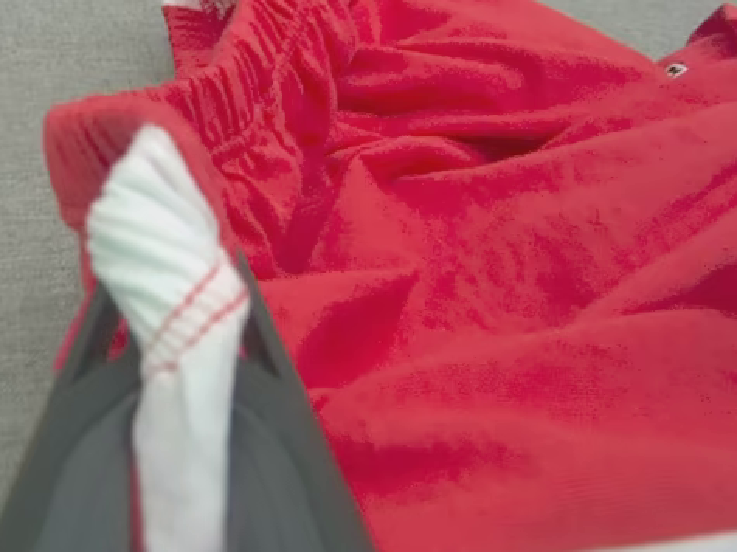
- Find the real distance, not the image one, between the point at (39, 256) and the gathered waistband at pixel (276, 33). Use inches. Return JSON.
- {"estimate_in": 3.2}
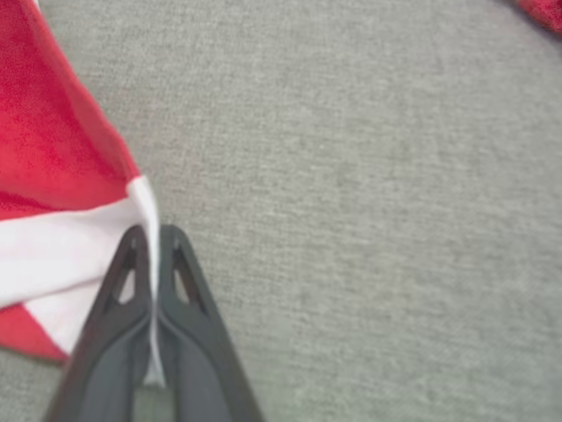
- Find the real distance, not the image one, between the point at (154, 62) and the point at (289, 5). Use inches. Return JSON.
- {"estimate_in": 2.3}
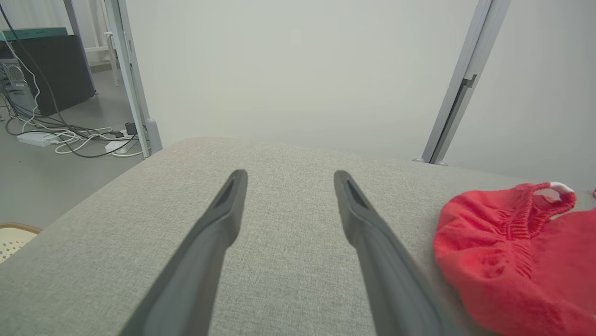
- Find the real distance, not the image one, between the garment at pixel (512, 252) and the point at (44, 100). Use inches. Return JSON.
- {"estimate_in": 88.0}
